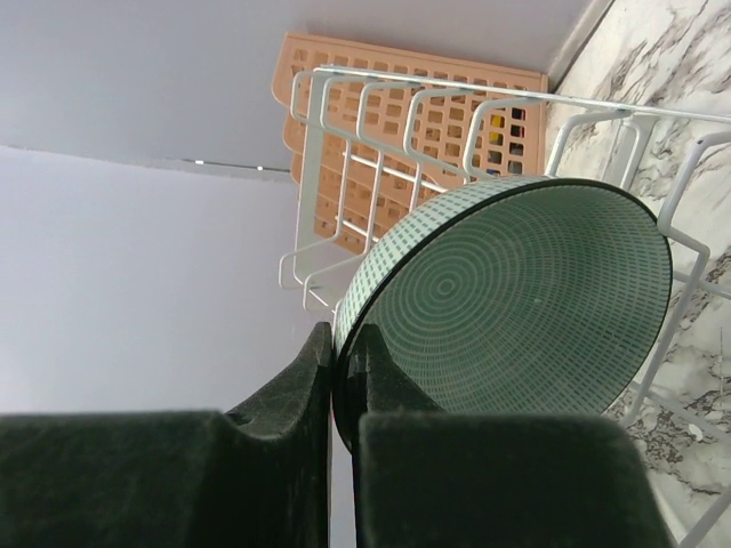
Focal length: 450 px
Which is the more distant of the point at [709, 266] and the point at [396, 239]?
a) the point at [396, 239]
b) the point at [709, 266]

b

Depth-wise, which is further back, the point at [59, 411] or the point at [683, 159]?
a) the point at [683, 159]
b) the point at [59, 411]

b

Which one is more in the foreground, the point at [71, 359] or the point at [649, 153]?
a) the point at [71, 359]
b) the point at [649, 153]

b

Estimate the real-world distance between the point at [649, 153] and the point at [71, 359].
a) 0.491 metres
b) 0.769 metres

b

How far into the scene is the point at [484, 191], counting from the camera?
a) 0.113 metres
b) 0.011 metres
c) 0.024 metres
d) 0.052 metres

a

